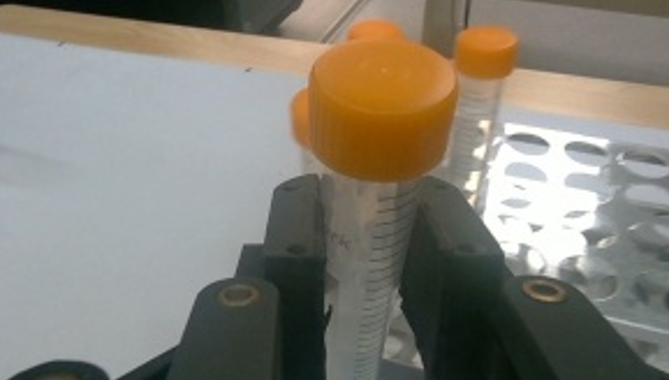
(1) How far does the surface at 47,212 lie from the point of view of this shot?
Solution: About 30.7 centimetres
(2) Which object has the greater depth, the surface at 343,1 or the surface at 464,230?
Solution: The surface at 343,1
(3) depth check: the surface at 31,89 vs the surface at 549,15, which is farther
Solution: The surface at 549,15
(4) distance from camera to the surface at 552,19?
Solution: About 210.5 centimetres
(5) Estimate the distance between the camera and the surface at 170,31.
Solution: About 54.4 centimetres
